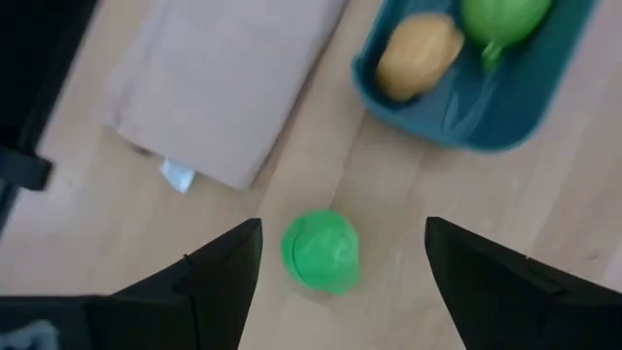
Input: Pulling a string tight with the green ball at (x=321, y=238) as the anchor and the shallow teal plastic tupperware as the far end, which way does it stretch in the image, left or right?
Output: Right
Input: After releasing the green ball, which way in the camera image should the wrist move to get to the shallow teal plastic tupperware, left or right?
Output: Right
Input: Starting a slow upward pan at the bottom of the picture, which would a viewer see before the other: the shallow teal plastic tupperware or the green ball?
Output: The green ball
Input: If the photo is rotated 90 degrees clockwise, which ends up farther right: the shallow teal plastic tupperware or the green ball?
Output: The shallow teal plastic tupperware
